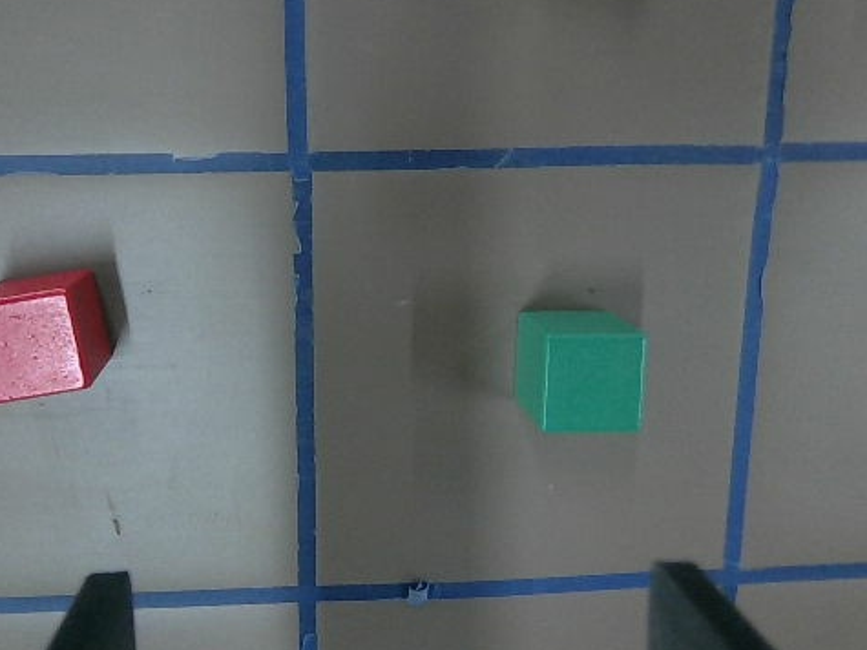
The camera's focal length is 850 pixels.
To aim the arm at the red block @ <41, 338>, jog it six inches left and zero inches up.
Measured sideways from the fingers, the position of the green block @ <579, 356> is four inches right.
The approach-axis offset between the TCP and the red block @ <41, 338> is nine inches.
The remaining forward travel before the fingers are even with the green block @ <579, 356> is nine inches.
